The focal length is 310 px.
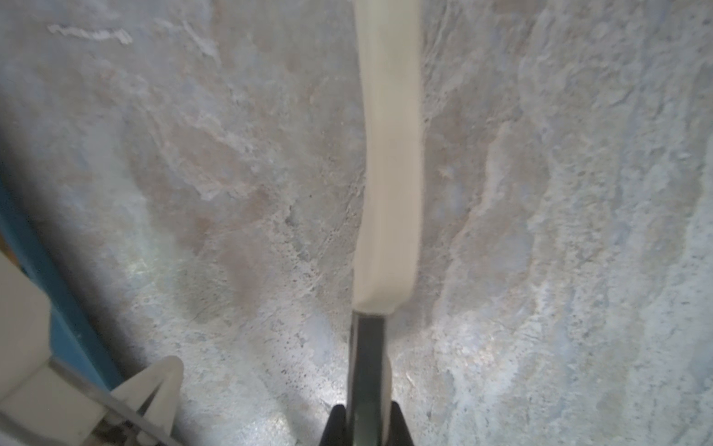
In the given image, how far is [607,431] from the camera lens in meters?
0.11

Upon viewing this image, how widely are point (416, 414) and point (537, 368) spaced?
48 mm

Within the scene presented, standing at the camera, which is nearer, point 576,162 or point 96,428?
point 96,428

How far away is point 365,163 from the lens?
10.1 cm

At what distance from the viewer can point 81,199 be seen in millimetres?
109

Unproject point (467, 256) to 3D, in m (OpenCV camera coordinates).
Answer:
(0.038, 0.011, 0.104)

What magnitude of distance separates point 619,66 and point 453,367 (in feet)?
0.34

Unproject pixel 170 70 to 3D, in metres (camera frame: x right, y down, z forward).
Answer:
(-0.058, -0.044, 0.100)

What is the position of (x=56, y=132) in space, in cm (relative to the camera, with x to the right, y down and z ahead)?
(-10.1, -2.8, 10.6)

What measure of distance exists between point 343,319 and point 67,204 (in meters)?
0.10

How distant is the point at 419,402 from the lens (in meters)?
0.11

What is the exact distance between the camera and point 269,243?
108 millimetres

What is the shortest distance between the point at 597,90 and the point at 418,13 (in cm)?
5.6

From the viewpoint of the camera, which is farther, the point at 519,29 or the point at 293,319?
the point at 293,319

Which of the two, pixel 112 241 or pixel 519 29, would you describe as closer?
pixel 519 29

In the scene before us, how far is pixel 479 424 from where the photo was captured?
0.11 m

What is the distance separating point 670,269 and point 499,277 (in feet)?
0.18

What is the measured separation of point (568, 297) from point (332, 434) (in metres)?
0.09

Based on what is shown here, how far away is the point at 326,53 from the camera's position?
9.6cm

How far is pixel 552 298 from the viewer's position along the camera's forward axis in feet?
0.34

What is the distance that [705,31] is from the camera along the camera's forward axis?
0.09 meters
